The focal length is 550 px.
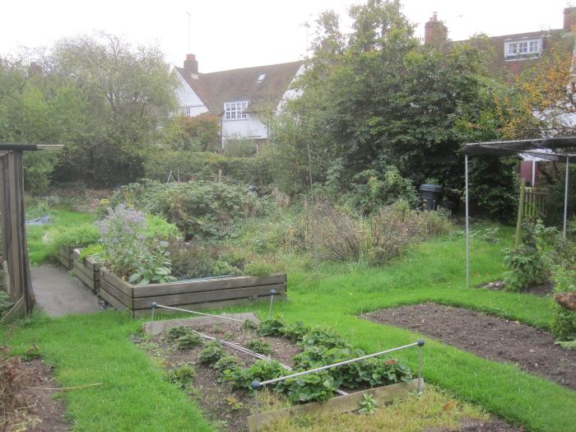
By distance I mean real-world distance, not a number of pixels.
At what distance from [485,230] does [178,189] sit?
24.4 feet

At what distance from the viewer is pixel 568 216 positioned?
1394cm

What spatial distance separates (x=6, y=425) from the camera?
3.49 m

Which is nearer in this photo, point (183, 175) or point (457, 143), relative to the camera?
point (457, 143)

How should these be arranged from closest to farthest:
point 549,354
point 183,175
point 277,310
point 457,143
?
1. point 549,354
2. point 277,310
3. point 457,143
4. point 183,175

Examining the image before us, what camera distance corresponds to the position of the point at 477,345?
5898mm

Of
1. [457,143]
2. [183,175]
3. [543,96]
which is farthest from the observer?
[183,175]

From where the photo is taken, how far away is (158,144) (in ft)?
83.3

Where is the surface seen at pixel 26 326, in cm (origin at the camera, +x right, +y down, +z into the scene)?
(-309, 130, 653)

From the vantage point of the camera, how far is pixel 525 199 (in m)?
14.8

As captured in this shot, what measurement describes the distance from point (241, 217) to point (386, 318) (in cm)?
718

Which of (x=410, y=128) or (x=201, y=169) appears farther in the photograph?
(x=201, y=169)

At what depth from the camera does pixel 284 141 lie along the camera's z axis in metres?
19.5

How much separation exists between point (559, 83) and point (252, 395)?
11.5 m

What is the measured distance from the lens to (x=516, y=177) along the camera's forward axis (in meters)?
16.2

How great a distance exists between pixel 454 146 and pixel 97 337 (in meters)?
12.3

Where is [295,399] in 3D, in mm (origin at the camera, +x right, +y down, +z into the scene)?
(59, 1379, 4156)

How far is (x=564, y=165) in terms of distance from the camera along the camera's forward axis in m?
14.6

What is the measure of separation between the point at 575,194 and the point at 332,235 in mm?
7447

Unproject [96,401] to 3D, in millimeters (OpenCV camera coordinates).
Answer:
(-1503, 1454, 4344)

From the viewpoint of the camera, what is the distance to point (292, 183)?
19.3 metres

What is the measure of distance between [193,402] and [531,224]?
21.0 ft

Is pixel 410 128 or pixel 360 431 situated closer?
pixel 360 431
